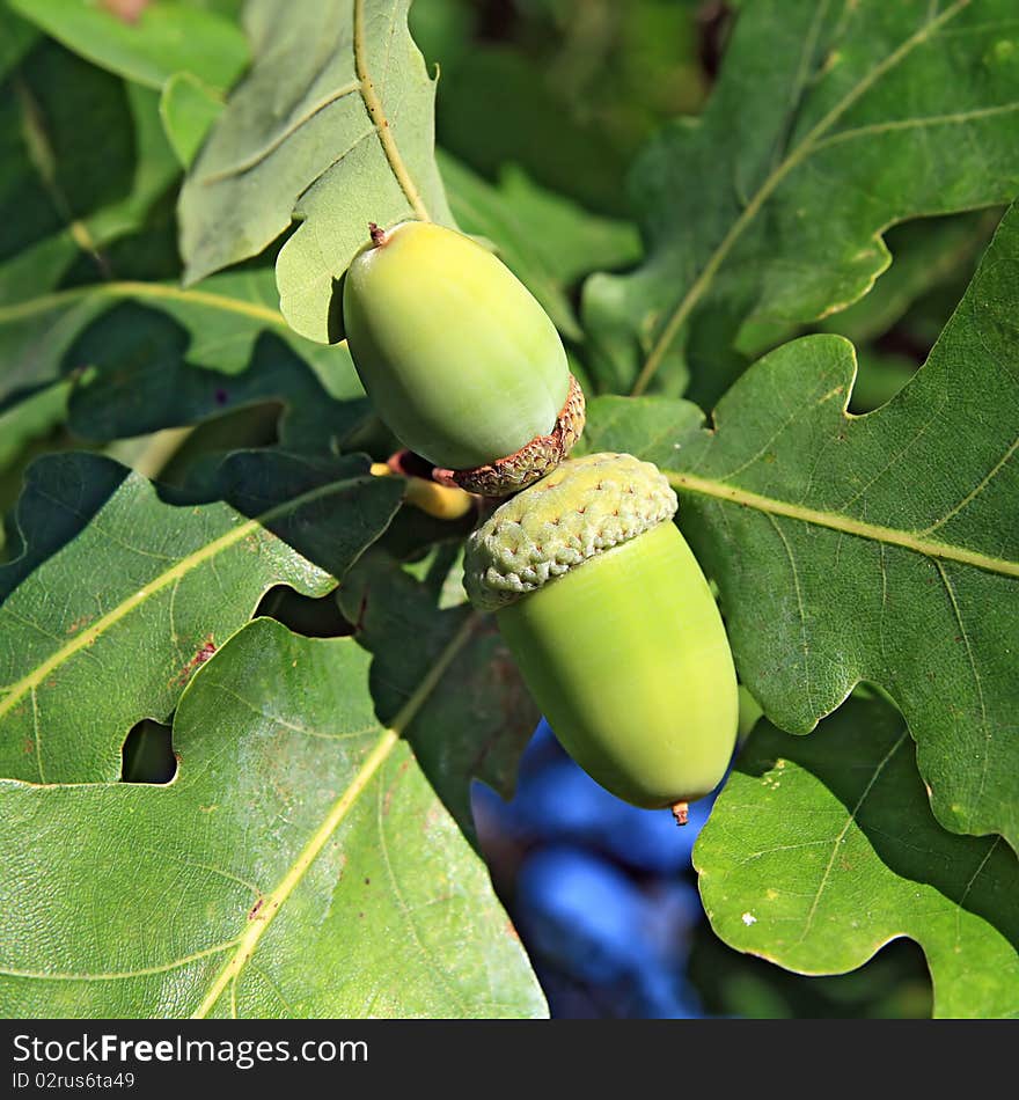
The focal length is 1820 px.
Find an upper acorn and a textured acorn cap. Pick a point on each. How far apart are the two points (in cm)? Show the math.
Upper acorn: at (459, 358), depth ≈ 13.5 cm
Textured acorn cap: at (563, 525), depth ≈ 14.2 cm
Gap across the image ≈ 1.5 cm
Depth gap = 14.2 − 13.5 = 0.7 cm
Total distance = √(gap across the image² + depth gap²) = √(1.5² + 0.7²) = 1.7 cm
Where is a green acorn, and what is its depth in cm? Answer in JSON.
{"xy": [614, 628], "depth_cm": 14.1}
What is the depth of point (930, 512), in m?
0.142
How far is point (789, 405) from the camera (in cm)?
15.0
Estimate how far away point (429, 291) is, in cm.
13.4
